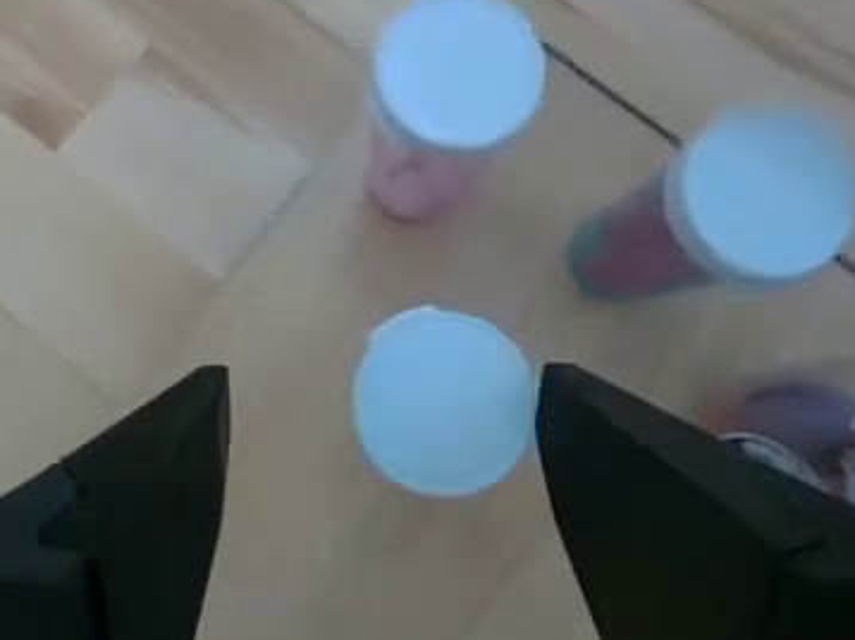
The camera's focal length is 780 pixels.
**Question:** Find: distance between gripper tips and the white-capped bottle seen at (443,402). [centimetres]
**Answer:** 0.7 cm.

